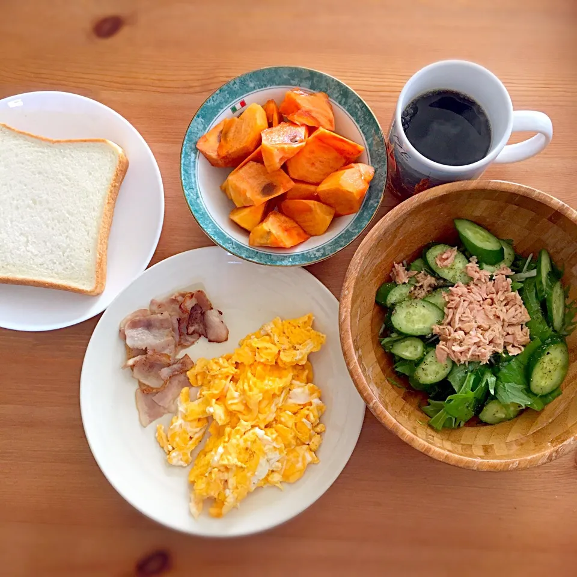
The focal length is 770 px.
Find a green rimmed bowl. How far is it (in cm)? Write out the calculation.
Location: (213, 178)
Endpoints: (187, 203), (375, 118)
Size in pixels = sqrt((375 - 187)^2 + (203 - 118)^2) = 206 px
Real size ≈ 15.7 cm
Depth = focal length * real size / size in pixels = 770 * 15.7 / 206 = 58.7 cm
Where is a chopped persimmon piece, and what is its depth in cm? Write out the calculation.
Location: (256, 184)
Endpoints: (226, 188), (291, 180)
Size in pixels = sqrt((291 - 226)^2 + (188 - 180)^2) = 65 px
Real size ≈ 5.0 cm
Depth = focal length * real size / size in pixels = 770 * 5.0 / 65 = 59.2 cm
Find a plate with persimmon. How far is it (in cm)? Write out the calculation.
Location: (283, 166)
Endpoints: (180, 175), (386, 157)
Size in pixels = sqrt((386 - 180)^2 + (175 - 157)^2) = 207 px
Real size ≈ 15.7 cm
Depth = focal length * real size / size in pixels = 770 * 15.7 / 207 = 58.4 cm
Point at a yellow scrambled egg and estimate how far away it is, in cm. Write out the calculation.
Location: (250, 417)
Endpoints: (190, 509), (311, 316)
Size in pixels = sqrt((311 - 190)^2 + (509 - 316)^2) = 228 px
Real size ≈ 18.0 cm
Depth = focal length * real size / size in pixels = 770 * 18.0 / 228 = 60.8 cm
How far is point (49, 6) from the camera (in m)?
0.666
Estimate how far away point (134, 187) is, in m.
0.646
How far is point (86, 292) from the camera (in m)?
0.633
